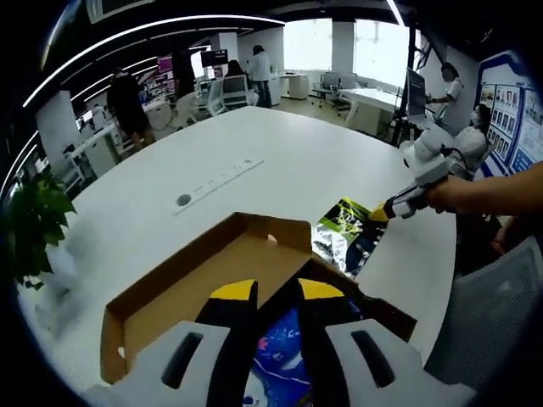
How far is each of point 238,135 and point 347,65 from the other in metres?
4.711

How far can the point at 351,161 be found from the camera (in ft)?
1.636

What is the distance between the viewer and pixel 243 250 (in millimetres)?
256

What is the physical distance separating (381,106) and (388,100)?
0.253m

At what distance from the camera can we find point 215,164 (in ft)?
1.656

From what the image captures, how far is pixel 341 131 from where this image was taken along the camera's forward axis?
671 millimetres

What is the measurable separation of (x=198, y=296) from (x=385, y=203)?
13.36 inches

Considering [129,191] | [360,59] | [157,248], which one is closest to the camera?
[157,248]

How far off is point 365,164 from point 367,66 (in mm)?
4644

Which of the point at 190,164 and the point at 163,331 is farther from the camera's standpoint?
the point at 190,164

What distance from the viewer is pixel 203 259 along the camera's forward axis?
258 millimetres

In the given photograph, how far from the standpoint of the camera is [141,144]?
1943mm

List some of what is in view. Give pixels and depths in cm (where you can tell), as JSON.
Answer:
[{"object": "plant", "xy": [34, 220]}, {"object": "open brown shoe box", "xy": [195, 288], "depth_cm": 20.9}, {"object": "pouch", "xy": [348, 233], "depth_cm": 31.4}]

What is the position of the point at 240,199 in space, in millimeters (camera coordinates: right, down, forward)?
(-81, -5, 392)

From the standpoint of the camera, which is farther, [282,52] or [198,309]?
[282,52]

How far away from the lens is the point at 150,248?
295mm

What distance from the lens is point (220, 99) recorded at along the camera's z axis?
2252 millimetres

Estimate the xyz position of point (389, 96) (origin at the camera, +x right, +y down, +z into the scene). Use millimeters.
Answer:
(1742, -1641, 2012)
